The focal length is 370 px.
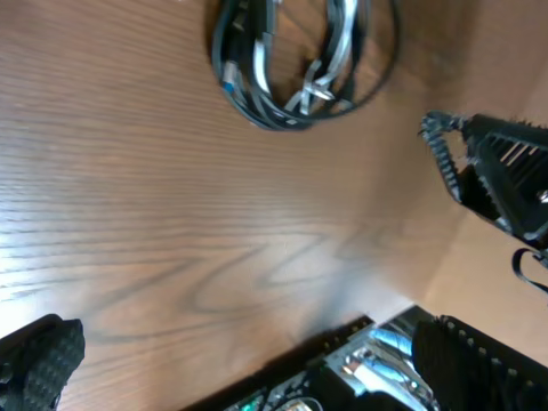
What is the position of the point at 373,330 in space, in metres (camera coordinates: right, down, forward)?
(0.196, 0.247, 0.745)

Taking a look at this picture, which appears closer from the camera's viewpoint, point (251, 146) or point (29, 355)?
point (29, 355)

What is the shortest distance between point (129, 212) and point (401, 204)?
447 mm

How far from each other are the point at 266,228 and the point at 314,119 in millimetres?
109

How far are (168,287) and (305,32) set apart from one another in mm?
220

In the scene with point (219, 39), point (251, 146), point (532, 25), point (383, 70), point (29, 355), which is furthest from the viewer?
point (532, 25)

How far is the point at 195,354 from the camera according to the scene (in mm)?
361

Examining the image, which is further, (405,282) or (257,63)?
(405,282)

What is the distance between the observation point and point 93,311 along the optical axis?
9.73 inches

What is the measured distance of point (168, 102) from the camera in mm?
219

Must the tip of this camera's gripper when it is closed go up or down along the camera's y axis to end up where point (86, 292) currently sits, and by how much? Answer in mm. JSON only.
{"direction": "down", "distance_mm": 24}

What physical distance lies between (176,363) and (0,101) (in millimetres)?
273

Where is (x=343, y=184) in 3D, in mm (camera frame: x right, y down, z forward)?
(75, -23, 416)

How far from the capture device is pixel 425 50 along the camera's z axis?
1.353 feet

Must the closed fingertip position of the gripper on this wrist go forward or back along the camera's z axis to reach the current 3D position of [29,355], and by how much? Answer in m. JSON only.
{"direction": "back", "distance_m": 0.019}

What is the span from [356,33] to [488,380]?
282 mm

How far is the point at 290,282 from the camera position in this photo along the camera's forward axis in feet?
1.424

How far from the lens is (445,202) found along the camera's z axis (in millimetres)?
746

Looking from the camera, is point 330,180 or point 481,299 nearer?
point 330,180

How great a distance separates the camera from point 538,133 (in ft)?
0.749

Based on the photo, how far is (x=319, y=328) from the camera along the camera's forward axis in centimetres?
56.6

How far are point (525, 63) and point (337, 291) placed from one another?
0.552m

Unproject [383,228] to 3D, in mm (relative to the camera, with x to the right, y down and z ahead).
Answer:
(162, 35, 568)

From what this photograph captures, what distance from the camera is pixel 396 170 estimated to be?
1.654ft

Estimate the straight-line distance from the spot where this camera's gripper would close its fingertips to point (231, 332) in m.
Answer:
0.314

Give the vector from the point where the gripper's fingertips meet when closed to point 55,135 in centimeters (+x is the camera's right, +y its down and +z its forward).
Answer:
(-10.4, -7.0, 8.6)

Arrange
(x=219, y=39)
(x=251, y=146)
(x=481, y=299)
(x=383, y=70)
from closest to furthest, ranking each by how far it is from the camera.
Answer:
(x=219, y=39), (x=251, y=146), (x=383, y=70), (x=481, y=299)
